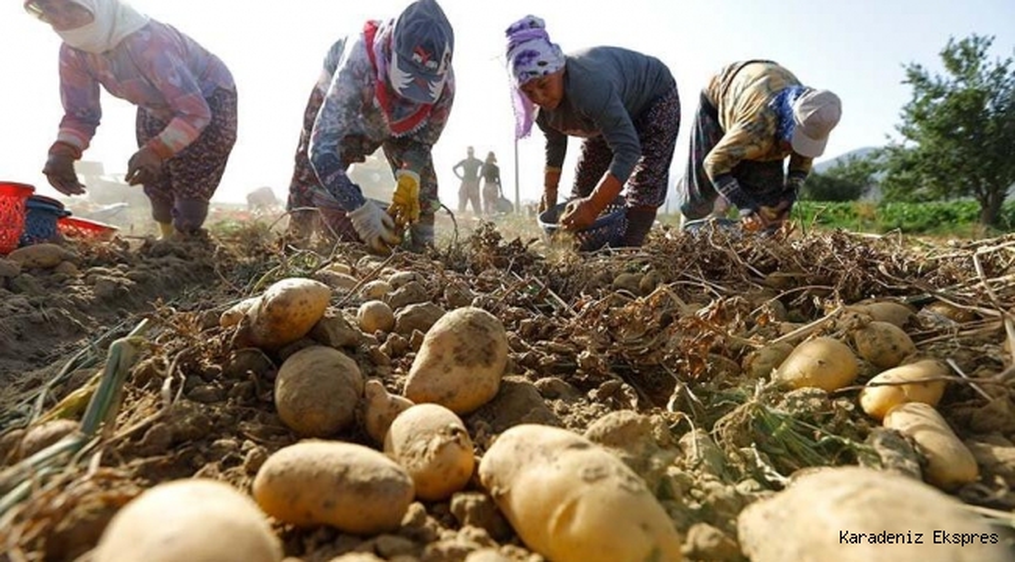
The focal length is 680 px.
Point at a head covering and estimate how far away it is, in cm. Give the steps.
Location: (530, 64)
Endpoints: (520, 138), (534, 16)
Size in pixels = √((534 - 520)² + (138 - 16)²) = 123 px
Actual size ≈ 45.4 cm
Distance = focal length · actual size / size in pixels = 680 · 45.4 / 123 = 251.0 cm
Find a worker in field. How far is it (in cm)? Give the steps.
Location: (598, 117)
Endpoints: (530, 16), (655, 217)
Size in pixels = √((655 - 530)² + (217 - 16)²) = 237 px
Actual size ≈ 95.5 cm
Distance = focal length · actual size / size in pixels = 680 · 95.5 / 237 = 274.0 cm
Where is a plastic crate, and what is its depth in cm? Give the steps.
Location: (595, 231)
Endpoints: (539, 225), (626, 225)
Size in pixels = 626 - 539 = 87 px
Actual size ≈ 36.2 cm
Distance = focal length · actual size / size in pixels = 680 · 36.2 / 87 = 282.9 cm
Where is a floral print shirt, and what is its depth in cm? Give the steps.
Location: (367, 125)
Endpoints: (328, 52), (420, 192)
Size in pixels = √((420 - 328)² + (192 - 52)²) = 168 px
Actual size ≈ 65.5 cm
Distance = focal length · actual size / size in pixels = 680 · 65.5 / 168 = 265.1 cm
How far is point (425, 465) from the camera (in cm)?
105.5
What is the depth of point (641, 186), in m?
3.027
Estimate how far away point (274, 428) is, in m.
1.202
